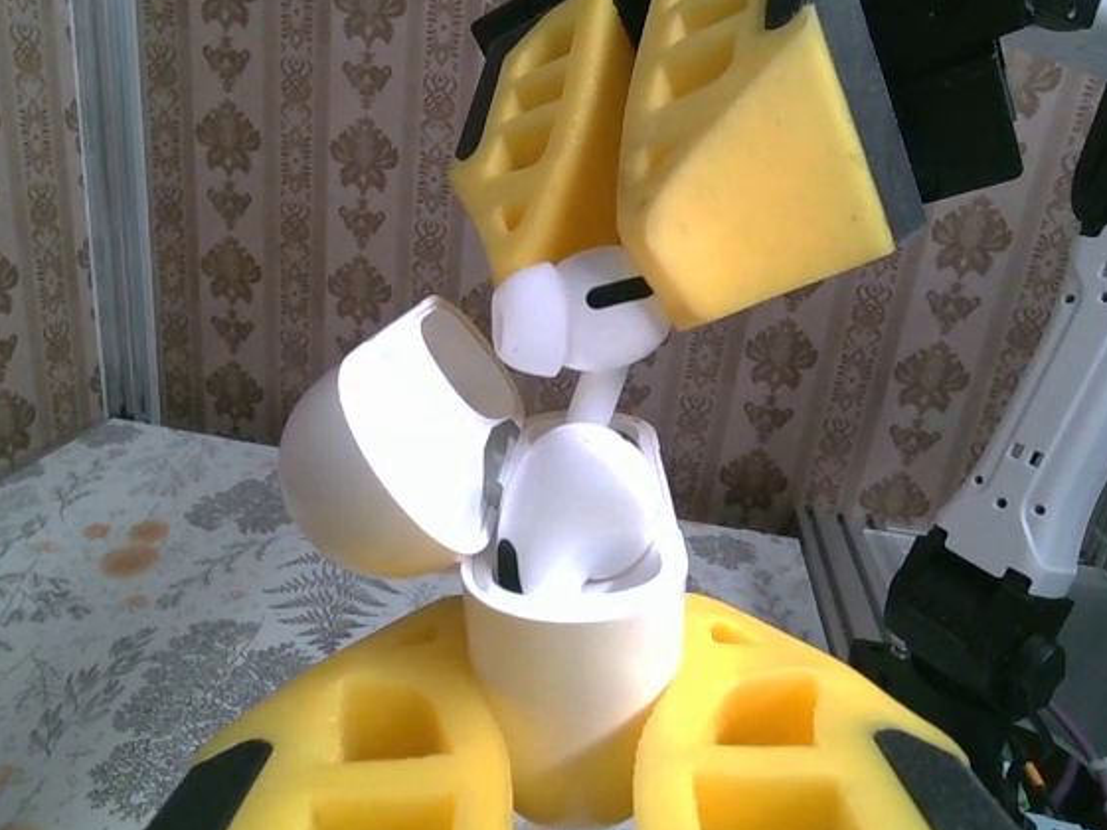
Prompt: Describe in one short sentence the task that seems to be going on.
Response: A robot seems to be putting an earbud into its case or taking it out.

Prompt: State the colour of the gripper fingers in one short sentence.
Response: The gripper fingers are yellow.

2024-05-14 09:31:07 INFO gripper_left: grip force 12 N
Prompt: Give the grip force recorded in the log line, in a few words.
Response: 12 N

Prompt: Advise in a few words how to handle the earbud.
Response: Grip it gently, without squeezing hard.

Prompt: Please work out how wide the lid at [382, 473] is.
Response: 0.020 m.

